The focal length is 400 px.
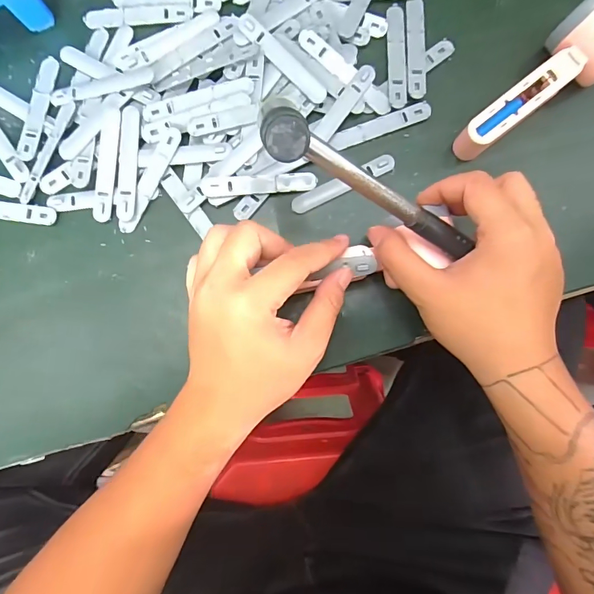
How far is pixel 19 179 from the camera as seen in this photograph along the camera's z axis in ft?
1.128

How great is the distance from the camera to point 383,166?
343mm

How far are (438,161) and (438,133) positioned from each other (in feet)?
0.078

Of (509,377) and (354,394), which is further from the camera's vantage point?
(354,394)

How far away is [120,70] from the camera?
34.8 centimetres

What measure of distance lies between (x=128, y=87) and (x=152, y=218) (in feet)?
0.372

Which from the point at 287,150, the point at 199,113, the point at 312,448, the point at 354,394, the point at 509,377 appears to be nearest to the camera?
the point at 287,150

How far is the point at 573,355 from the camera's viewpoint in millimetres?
424

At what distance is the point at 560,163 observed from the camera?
1.148ft

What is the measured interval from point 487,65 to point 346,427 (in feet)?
1.689

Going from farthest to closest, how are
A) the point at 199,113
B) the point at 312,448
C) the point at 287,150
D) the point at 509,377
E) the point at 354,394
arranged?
the point at 354,394
the point at 312,448
the point at 199,113
the point at 509,377
the point at 287,150

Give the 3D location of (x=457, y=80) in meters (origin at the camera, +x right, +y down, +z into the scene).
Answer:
(0.137, -0.185, 0.344)

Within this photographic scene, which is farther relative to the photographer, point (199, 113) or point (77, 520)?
point (199, 113)

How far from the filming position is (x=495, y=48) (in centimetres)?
34.6

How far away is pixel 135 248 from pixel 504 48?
14.18 inches

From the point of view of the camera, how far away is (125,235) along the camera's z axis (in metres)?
0.344

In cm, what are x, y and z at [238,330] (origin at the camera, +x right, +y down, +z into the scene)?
(-3.5, 2.0, 24.0)

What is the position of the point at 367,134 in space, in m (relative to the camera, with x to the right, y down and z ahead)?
(0.061, -0.140, 0.346)

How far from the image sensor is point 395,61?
13.61 inches

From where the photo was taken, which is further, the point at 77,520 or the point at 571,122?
the point at 571,122

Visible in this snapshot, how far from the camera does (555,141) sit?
35.0 cm

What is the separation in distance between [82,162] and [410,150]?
278mm

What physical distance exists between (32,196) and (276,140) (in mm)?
263
